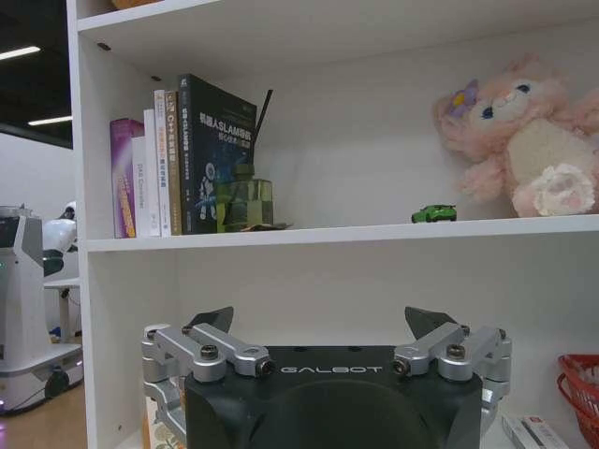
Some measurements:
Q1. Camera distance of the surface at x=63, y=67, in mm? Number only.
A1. 5378

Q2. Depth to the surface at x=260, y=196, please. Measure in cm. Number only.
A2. 62.3

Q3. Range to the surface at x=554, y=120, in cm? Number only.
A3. 54.8

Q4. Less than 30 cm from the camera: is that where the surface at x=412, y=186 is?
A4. No.

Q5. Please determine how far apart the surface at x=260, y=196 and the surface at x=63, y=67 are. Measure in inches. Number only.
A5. 247.0

